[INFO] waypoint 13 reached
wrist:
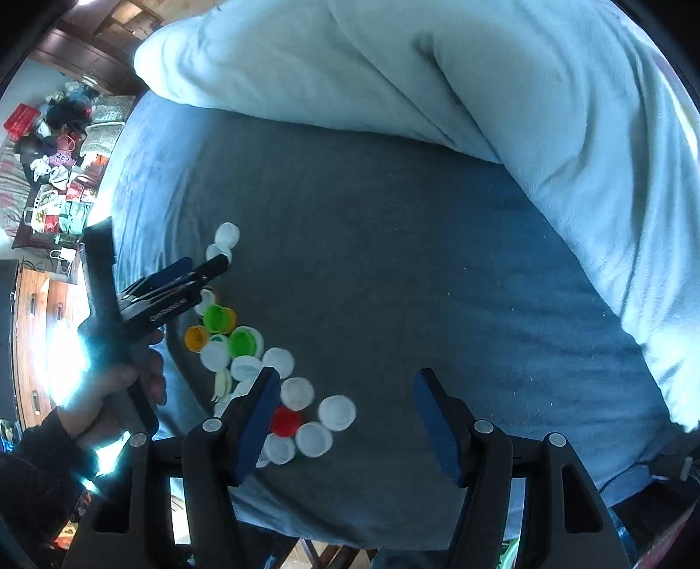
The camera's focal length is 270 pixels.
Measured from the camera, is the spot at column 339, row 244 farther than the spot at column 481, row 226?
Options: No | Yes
Yes
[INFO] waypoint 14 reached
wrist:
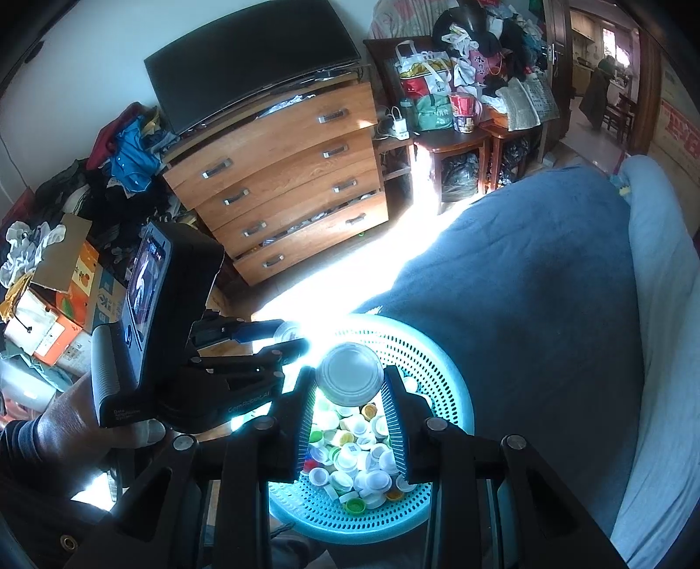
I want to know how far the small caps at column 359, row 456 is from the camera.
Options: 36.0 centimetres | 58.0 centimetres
36.0 centimetres
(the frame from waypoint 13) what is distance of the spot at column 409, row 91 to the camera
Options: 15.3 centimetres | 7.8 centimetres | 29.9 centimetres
15.3 centimetres
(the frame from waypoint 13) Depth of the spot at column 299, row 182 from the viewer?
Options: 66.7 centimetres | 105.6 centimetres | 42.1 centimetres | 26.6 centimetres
26.6 centimetres
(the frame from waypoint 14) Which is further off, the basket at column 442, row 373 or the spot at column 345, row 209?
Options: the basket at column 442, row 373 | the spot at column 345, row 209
the spot at column 345, row 209
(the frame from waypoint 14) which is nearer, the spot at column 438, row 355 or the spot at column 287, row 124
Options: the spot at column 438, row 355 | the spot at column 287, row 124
the spot at column 438, row 355
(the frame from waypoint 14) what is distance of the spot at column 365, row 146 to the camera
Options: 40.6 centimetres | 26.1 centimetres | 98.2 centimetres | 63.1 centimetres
98.2 centimetres
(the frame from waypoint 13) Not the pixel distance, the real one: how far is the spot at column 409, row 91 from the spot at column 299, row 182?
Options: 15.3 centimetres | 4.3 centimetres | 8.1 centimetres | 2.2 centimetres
15.3 centimetres
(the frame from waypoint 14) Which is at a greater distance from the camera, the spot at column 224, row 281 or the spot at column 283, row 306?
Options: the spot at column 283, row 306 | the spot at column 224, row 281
the spot at column 224, row 281
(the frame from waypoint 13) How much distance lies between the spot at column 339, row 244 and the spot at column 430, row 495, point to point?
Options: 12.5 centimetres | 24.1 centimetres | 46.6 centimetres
24.1 centimetres
